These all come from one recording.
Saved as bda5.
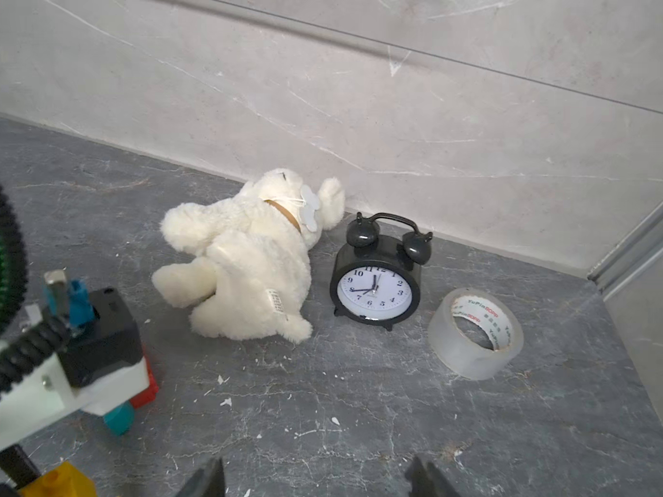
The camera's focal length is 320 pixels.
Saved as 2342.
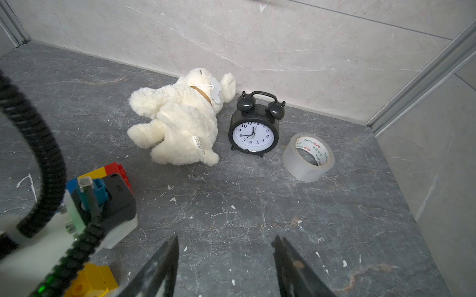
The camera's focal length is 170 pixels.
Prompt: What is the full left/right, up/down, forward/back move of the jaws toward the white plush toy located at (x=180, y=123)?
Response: Left 76mm; up 7mm; forward 181mm.

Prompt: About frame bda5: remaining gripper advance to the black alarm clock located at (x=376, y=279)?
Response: 255mm.

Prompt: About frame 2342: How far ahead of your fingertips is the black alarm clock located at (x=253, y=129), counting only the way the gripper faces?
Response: 237mm.

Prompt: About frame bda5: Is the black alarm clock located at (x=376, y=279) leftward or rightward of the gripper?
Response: Right.

